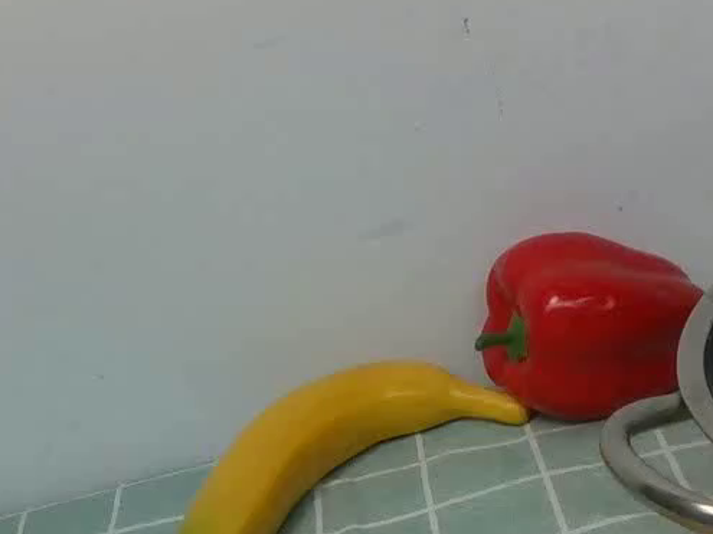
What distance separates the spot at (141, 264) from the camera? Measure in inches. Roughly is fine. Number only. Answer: 21
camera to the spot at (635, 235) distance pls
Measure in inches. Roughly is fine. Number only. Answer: 22
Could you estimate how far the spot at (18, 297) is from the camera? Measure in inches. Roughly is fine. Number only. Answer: 21
